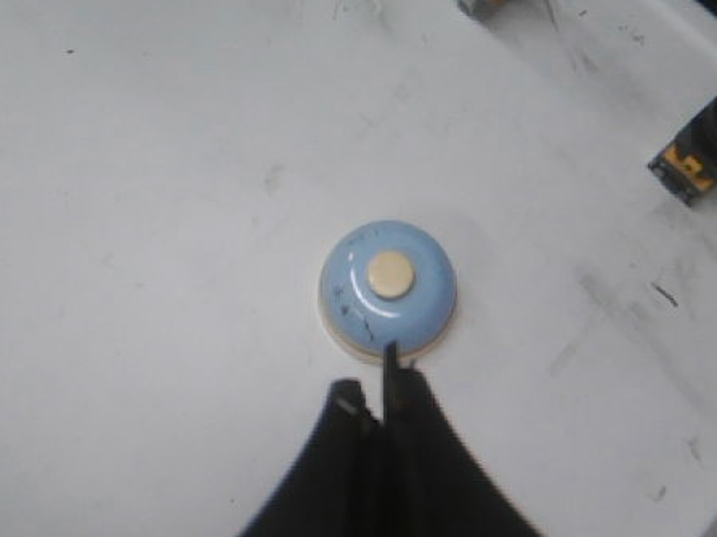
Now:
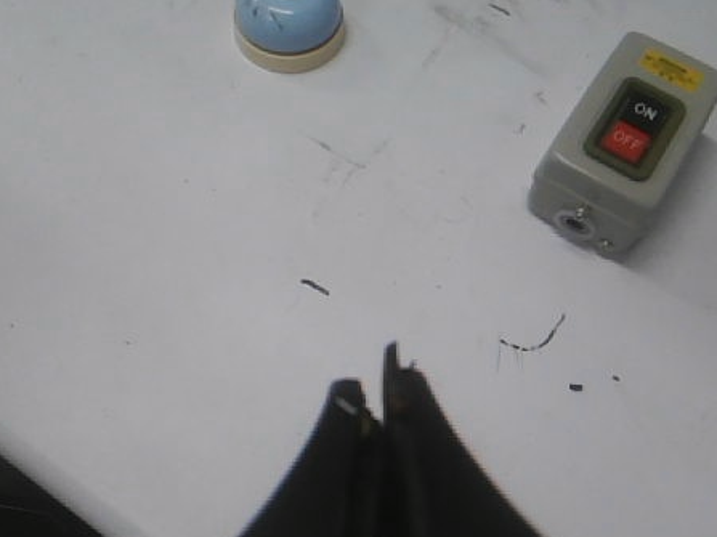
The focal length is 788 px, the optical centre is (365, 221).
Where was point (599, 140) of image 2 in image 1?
out of view
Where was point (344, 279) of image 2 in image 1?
out of view
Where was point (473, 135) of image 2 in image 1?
[597, 489]
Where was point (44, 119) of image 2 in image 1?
[79, 377]
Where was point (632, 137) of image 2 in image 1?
out of view
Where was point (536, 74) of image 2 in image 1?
[695, 407]
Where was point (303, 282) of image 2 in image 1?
out of view
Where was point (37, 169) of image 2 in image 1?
[62, 451]
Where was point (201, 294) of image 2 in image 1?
out of view
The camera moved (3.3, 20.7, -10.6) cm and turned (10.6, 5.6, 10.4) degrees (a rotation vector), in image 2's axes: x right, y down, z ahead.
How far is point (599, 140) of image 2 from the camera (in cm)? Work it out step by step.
Same point in image 1: out of view, so can't triangulate
Estimated depth ≈ 36.8 cm
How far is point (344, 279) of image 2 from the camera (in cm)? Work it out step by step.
Same point in image 1: out of view, so can't triangulate
Estimated depth ≈ 38.6 cm
